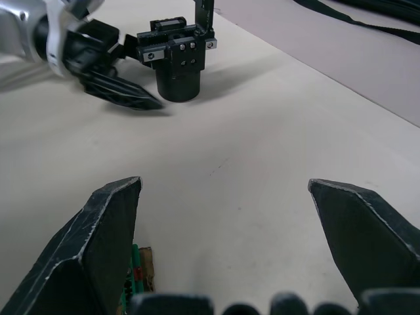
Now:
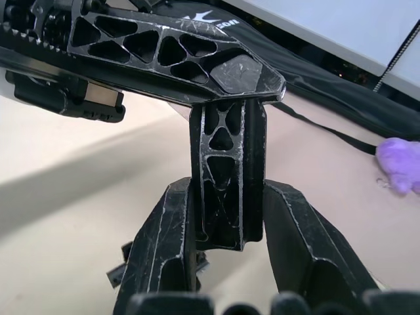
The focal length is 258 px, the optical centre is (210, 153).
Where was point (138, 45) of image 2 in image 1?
moved
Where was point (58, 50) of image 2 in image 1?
moved
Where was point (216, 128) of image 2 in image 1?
moved
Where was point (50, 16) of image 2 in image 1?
moved
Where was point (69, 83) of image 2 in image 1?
moved
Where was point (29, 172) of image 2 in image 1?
hidden
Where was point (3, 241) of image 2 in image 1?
[83, 109]
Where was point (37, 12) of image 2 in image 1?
moved
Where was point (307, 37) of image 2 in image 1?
out of view
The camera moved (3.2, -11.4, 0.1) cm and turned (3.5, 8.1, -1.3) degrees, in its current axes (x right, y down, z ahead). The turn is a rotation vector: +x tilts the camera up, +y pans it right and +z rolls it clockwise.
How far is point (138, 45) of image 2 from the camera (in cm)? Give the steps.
In image 1: it moved, so can't triangulate
Estimated depth ≈ 9.0 cm
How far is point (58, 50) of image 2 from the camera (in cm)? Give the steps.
In image 1: it moved, so can't triangulate
Estimated depth ≈ 8.9 cm
